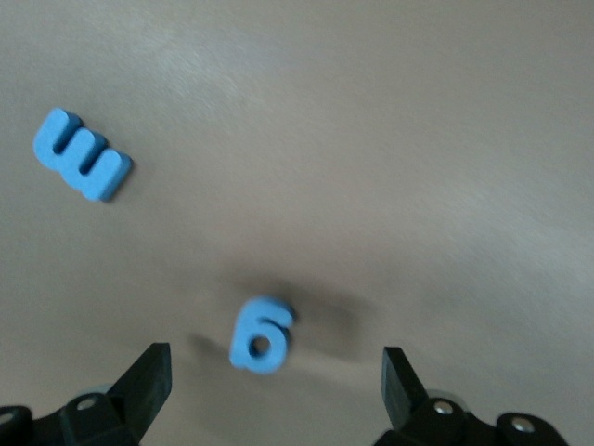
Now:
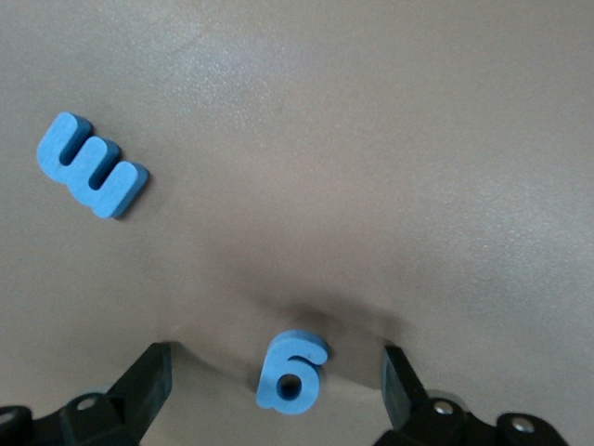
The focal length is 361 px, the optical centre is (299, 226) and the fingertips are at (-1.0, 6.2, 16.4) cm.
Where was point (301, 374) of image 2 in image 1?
[270, 336]
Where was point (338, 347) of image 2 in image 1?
[304, 313]
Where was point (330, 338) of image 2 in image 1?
[296, 303]
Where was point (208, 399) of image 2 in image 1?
[187, 361]
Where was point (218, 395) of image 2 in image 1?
[196, 358]
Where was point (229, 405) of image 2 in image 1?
[207, 368]
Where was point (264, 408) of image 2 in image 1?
[238, 368]
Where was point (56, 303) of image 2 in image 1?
[52, 279]
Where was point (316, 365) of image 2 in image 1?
[284, 328]
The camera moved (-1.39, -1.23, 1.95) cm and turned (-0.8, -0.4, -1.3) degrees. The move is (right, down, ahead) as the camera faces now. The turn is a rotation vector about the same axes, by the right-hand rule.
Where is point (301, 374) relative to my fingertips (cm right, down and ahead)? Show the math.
In image 1: (270, 336)
Lens distortion: small
Without the rotation = (270, 336) rotated by (0.8, 0.4, 1.3) degrees = (270, 330)
Disparity in y = 330 - 374 = -44 px
Pixels from centre = 330 - 226 = 104 px
Depth = (focal length * move down - pixels from centre * move ahead) / disparity = (361 * (-1.23) - 104 * 1.95) / (-44) = (-444.03 - 202.8) / (-44) = -646.83 / (-44) = 14.7 cm
Right of the camera = (x - centre x) * depth / focal length = (301 - 299) * 14.7 / 361 = 0.1 cm
Down from the camera = (y - centre y) * depth / focal length = (374 - 226) * 14.7 / 361 = 6.0 cm
From the fingertips = (right, down, depth) - fingertips = (0.1, 6.0, 14.7) - (-1.0, 6.2, 16.4) = (1.1, -0.2, -1.7) cm
Between the fingers? yes
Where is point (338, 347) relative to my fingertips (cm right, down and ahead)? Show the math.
In image 1: (304, 313)
Lens distortion: small
Without the rotation = (304, 313) rotated by (0.8, 0.4, 1.3) degrees = (305, 308)
Disparity in y = 308 - 347 = -39 px
Pixels from centre = 308 - 226 = 82 px
Depth = (focal length * move down - pixels from centre * move ahead) / disparity = (361 * (-1.23) - 82 * 1.95) / (-39) = (-444.03 - 159.9) / (-39) = -603.93 / (-39) = 15.5 cm
Right of the camera = (x - centre x) * depth / focal length = (338 - 299) * 15.5 / 361 = 1.7 cm
Down from the camera = (y - centre y) * depth / focal length = (347 - 226) * 15.5 / 361 = 5.2 cm
From the fingertips = (right, down, depth) - fingertips = (1.7, 5.2, 15.5) - (-1.0, 6.2, 16.4) = (2.7, -1.0, -0.9) cm
Between the fingers? maybe
